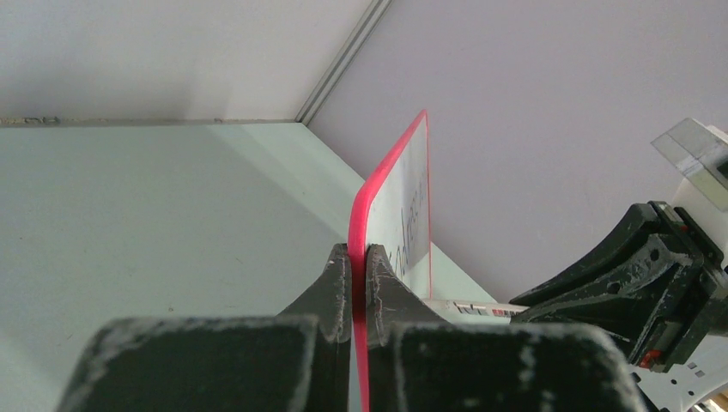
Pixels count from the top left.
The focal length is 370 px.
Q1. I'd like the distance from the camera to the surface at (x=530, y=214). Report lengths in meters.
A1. 0.780 meters.

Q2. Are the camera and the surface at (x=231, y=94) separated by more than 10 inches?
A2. Yep.

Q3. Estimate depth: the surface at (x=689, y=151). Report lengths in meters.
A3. 0.192 meters.

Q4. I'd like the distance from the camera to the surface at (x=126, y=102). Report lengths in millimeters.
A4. 486 millimeters.

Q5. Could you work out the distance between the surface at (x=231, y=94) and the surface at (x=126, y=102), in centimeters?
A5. 19.0 centimeters.

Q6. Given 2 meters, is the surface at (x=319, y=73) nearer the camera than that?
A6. Yep.

